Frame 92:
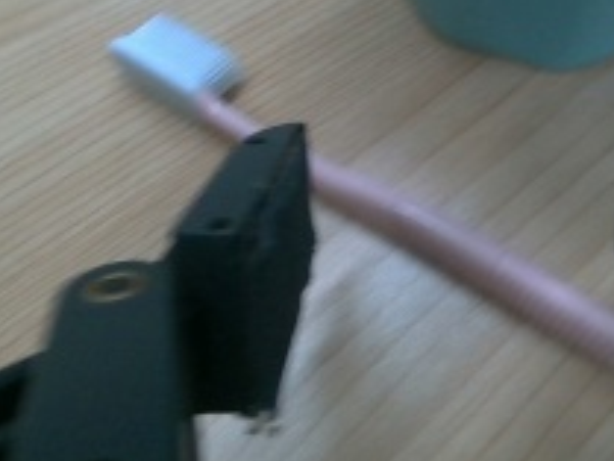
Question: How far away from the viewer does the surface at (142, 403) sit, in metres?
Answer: 0.063 meters

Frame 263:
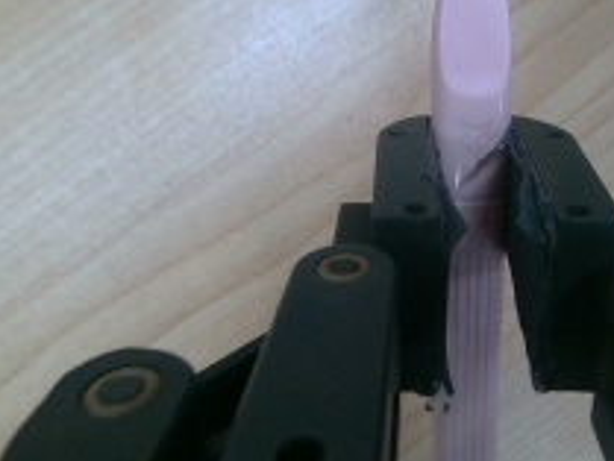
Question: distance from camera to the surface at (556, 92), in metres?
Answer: 0.153 meters

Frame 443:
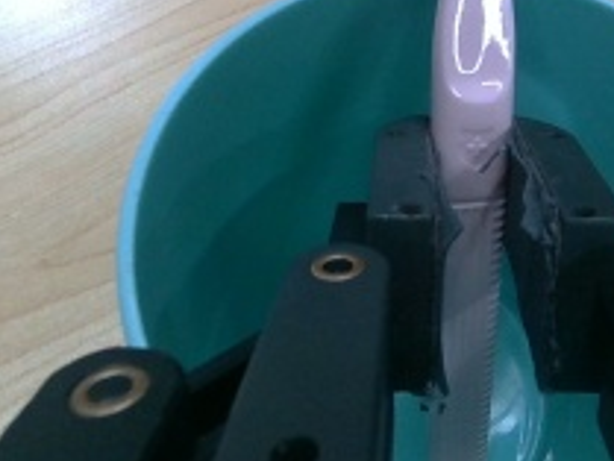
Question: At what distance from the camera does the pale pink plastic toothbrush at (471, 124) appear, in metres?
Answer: 0.090 meters

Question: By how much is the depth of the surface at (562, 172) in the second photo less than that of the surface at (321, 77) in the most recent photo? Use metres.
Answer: 0.024 meters

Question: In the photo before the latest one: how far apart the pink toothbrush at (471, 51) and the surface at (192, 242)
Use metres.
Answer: 0.095 meters

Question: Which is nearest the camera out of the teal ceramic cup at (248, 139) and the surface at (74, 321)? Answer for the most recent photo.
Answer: the teal ceramic cup at (248, 139)

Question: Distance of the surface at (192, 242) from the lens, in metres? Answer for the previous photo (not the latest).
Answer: 0.163 meters

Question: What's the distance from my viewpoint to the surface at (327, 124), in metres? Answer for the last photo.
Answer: 0.117 meters

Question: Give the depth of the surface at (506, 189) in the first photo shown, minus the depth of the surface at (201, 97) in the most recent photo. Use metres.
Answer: 0.051 meters

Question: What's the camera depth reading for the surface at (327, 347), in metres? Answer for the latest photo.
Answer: 0.064 meters

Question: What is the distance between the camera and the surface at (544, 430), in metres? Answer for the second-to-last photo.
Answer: 0.164 meters

